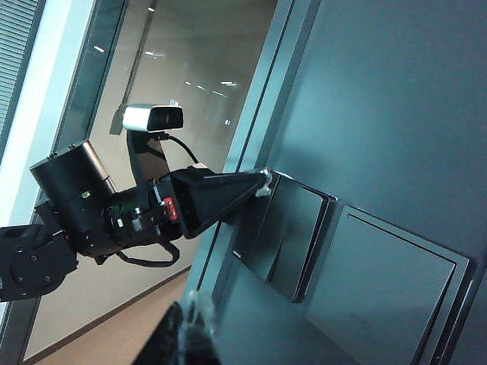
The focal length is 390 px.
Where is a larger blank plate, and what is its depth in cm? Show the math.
Position in the image: (385, 283)
Edge pixels: (320, 272), (429, 322)
Size in pixels = √((429 - 320)² + (322 - 272)²) = 120 px
Physical size ≈ 7.6 cm
Depth = focal length · physical size / size in pixels = 390 · 7.6 / 120 = 24.7 cm
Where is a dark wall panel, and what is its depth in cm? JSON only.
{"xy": [399, 90], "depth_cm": 26.6}
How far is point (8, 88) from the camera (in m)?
1.273
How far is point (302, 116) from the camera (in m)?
0.333
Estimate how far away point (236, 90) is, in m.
2.368
